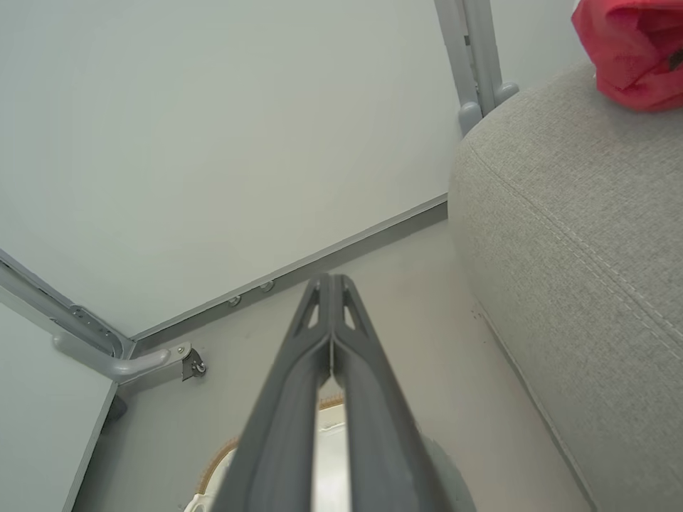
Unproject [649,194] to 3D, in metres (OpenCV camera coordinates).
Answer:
(0.182, -0.036, 0.218)

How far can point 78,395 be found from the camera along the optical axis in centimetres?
66.4

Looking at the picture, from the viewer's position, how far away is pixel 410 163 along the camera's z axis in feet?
2.256

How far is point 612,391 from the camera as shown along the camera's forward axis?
0.654ft

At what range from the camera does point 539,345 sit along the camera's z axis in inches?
10.42

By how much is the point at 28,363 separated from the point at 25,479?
0.663 feet

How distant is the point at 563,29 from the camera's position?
57.6 cm

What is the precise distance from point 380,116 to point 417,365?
423mm

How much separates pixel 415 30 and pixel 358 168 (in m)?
0.227

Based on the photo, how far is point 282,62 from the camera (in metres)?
0.567

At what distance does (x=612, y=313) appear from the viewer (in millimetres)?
204

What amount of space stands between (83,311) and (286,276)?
19.02 inches

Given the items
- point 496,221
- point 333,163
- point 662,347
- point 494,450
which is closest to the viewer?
point 662,347

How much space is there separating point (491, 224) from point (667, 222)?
0.128 meters

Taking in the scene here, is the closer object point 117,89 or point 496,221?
point 496,221

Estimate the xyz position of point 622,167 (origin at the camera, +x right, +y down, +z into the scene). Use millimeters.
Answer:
(182, -57, 241)

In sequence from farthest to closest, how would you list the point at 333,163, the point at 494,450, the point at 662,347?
1. the point at 333,163
2. the point at 494,450
3. the point at 662,347

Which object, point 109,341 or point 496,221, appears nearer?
point 496,221

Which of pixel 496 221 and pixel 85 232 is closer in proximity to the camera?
pixel 496 221

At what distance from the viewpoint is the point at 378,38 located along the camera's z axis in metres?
0.565

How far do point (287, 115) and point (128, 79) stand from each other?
252 mm

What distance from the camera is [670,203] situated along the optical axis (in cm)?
20.7

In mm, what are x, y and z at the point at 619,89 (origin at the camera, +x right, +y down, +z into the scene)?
(192, -115, 258)
